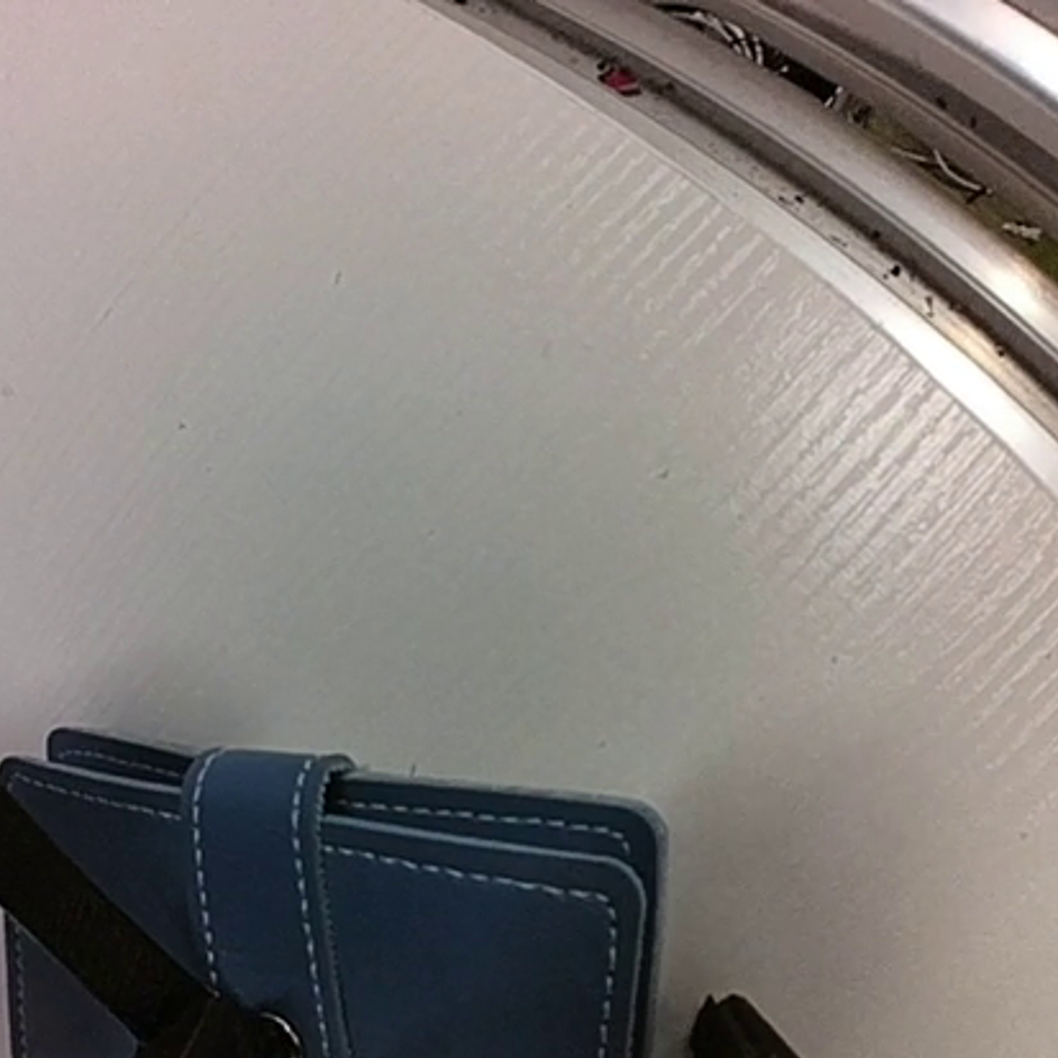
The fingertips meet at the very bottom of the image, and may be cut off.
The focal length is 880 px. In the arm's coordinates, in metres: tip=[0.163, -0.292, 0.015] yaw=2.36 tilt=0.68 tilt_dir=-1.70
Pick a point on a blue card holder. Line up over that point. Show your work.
Blue card holder: at (449, 941)
Going straight down, the gripper lands at: (466, 1050)
Error right in the image ~ -0.001 m
Error up in the image ~ 0.014 m
Image right, in the arm's axes = (cos(yaw), sin(yaw)) = (cos(2.36), sin(2.36)) = (-0.710, 0.704)
Image up, in the arm's axes = (-sin(yaw), cos(yaw)) = (-0.704, -0.710)
Move = error right * image right + error up * image up = -0.001 * (-0.710, 0.704) + 0.014 * (-0.704, -0.710) = (-0.009, -0.011) m
New position = tip + move = (0.163, -0.292) + (-0.009, -0.011) = (0.154, -0.303) m
Distance to move = sqrt((-0.009)**2 + (-0.011)**2) = 0.014 m
Lined up before moving (within 0.02 m)? 0.014 < 0.02, so yes
